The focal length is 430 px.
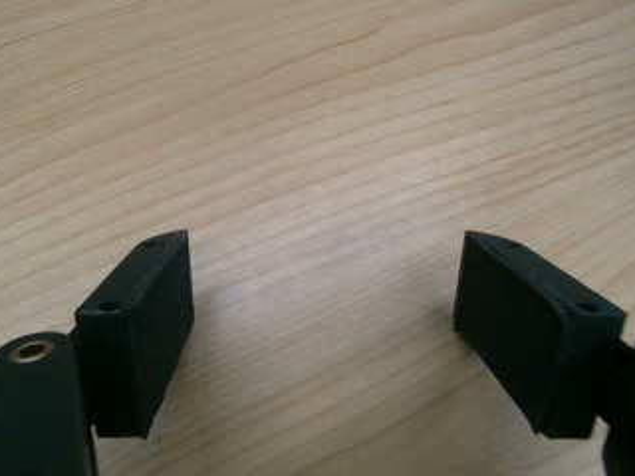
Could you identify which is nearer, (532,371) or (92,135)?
(532,371)

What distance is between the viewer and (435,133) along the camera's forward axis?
0.459 feet

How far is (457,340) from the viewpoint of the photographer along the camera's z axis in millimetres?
107

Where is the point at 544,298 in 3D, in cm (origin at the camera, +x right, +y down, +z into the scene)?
(3.5, 0.9, 6.9)

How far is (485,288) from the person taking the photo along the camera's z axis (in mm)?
85

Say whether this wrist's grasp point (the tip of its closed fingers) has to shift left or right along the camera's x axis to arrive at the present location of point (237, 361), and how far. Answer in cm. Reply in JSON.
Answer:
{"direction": "left", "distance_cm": 1.9}

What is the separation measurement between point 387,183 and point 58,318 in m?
0.096

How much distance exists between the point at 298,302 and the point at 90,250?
5.8 centimetres

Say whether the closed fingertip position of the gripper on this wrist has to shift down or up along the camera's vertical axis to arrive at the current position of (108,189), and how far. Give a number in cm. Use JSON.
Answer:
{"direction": "up", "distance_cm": 2.2}

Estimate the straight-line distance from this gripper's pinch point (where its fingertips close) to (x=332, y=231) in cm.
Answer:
1.2

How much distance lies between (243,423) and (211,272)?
0.124 ft

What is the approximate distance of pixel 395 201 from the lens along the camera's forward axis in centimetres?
12.6

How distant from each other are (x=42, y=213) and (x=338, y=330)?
89 mm

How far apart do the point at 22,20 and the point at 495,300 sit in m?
0.190

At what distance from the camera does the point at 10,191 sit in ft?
0.390

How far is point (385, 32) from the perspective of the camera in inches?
6.45

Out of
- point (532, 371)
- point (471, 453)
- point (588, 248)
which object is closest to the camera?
point (532, 371)

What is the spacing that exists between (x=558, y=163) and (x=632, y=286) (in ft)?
0.135

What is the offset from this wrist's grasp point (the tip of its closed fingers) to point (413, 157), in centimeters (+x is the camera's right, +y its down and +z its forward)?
(2.9, -3.2, 2.0)

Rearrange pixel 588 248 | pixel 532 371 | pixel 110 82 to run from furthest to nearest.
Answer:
pixel 110 82 → pixel 588 248 → pixel 532 371

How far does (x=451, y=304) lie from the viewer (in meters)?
0.112

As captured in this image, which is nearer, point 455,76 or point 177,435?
point 177,435

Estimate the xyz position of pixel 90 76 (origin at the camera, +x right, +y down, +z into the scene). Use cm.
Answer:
(-7.9, -5.7, 14.4)

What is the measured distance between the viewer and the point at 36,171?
123mm

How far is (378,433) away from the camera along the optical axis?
0.313 feet

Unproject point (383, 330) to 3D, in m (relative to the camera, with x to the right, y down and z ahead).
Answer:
(0.016, 0.023, 0.107)
